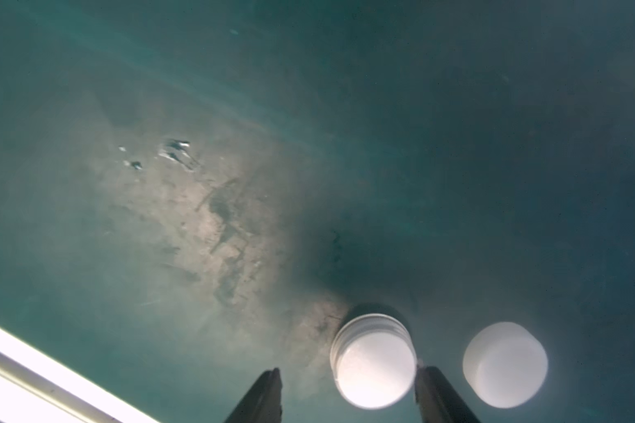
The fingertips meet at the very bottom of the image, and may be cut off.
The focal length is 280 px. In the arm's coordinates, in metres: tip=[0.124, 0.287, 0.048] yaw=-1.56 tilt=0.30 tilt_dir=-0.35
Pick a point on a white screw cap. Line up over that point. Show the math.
White screw cap: pixel (375, 361)
Where the gripper would land: (338, 334)
Gap right in the picture ≈ 0.016 m
Gap up in the picture ≈ -0.008 m
Picture right, in the arm's axes = (cos(yaw), sin(yaw)) = (cos(-1.56), sin(-1.56)) = (0.011, -1.000)
Picture up, in the arm's axes = (-sin(yaw), cos(yaw)) = (1.000, 0.011)
Move = gap right × picture right + gap up × picture up = 0.016 × (0.011, -1.000) + (-0.008) × (1.000, 0.011) = (-0.008, -0.016) m
Goal = tip + move = (0.124, 0.287) + (-0.008, -0.016) = (0.116, 0.271) m
Length of the move = √((-0.008)² + (-0.016)²) = 0.018 m
Already lined up (within 0.02 m)? 0.018 < 0.02, so yes
